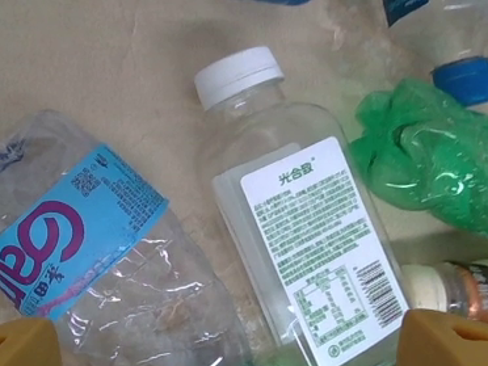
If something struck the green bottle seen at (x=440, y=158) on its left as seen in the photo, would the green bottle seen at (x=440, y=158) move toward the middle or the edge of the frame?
the edge
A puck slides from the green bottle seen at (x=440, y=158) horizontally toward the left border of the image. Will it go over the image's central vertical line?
yes
